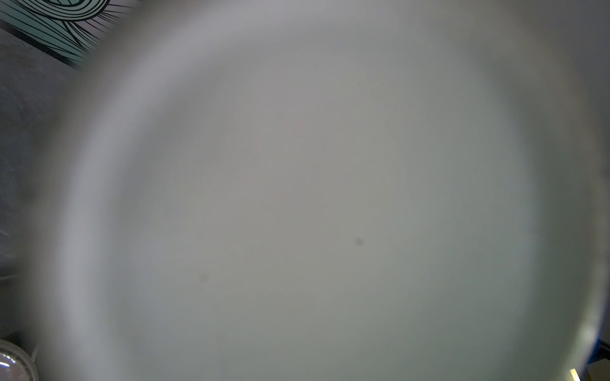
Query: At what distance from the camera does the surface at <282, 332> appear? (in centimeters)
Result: Roughly 11.6 centimeters.
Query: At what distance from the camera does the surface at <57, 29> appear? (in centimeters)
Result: Roughly 41.1 centimeters.
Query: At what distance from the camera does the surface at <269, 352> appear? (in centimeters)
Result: Roughly 11.6 centimeters.
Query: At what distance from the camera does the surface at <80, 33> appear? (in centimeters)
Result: Roughly 42.6 centimeters.
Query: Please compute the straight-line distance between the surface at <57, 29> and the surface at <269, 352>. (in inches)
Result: Roughly 26.0 inches.
